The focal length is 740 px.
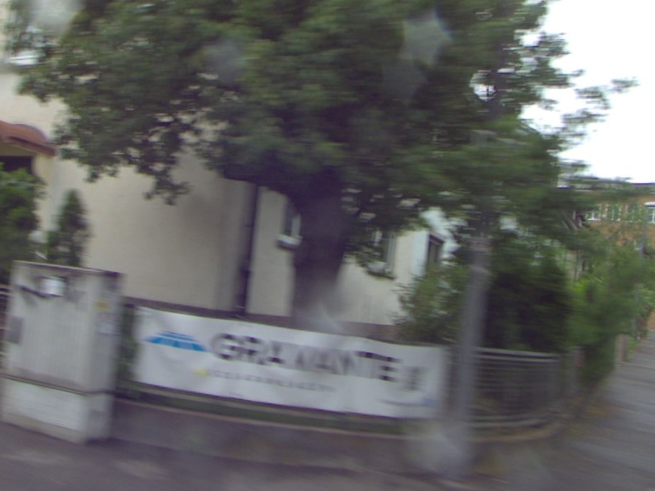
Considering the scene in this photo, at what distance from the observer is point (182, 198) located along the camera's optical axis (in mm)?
9658

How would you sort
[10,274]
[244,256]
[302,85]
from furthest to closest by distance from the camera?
[244,256] > [10,274] > [302,85]

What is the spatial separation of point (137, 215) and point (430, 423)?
520cm

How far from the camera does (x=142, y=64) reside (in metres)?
5.26

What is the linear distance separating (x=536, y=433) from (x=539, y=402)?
368 mm

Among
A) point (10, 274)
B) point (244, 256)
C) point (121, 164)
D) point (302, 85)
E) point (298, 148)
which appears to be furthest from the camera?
point (244, 256)

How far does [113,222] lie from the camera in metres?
10.0

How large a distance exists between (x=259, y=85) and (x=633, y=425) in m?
8.70

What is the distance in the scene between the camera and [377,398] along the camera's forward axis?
582 centimetres

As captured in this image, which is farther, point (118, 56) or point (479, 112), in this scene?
point (479, 112)

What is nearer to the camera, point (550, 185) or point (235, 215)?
point (550, 185)

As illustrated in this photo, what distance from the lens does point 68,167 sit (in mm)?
10464

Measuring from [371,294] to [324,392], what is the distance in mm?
9229

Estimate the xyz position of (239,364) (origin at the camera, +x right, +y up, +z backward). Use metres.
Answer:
(-0.66, -0.85, -5.47)

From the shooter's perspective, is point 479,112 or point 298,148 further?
point 479,112

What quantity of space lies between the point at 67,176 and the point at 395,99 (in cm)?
616

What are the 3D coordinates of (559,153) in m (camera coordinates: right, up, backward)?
(2.04, 0.79, -7.21)

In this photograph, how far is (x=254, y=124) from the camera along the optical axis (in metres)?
5.29

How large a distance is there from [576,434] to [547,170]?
12.3 ft

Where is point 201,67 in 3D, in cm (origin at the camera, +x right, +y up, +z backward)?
(-89, 121, -522)

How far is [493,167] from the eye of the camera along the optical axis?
548 cm

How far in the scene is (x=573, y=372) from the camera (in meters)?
10.1

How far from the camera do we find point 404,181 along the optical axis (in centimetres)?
550
